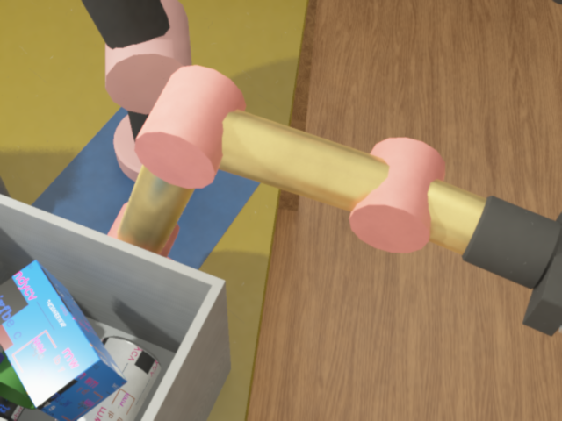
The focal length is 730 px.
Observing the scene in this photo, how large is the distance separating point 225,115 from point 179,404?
0.913 ft

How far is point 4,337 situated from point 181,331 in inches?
7.58

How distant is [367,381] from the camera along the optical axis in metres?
1.81

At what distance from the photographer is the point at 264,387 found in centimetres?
179.4

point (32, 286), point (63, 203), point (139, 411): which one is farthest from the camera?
point (63, 203)

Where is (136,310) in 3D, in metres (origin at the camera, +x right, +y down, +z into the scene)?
(-0.161, 0.112, 0.816)

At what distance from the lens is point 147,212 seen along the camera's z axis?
2.278ft

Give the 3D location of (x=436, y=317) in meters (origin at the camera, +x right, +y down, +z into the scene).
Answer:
(0.406, 0.278, 1.914)

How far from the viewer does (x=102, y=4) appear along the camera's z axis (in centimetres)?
77.5

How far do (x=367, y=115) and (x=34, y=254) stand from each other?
1623 millimetres

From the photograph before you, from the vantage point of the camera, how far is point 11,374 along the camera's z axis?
0.74 metres

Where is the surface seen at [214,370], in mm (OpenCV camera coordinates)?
(-71, 171, 784)

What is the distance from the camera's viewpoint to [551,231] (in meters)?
0.60

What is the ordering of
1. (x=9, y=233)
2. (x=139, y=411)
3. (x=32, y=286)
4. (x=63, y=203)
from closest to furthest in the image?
1. (x=32, y=286)
2. (x=9, y=233)
3. (x=139, y=411)
4. (x=63, y=203)

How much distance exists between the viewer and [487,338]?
1.88 metres

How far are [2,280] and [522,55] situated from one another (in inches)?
80.50

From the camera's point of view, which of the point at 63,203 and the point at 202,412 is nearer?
the point at 202,412

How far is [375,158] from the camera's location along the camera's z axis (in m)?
0.63

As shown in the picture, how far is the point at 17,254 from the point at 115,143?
0.805ft

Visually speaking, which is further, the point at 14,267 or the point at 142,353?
the point at 14,267

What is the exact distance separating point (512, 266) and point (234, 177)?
50.6 centimetres

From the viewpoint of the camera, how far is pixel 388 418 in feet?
5.78

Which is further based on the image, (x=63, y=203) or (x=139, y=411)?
(x=63, y=203)
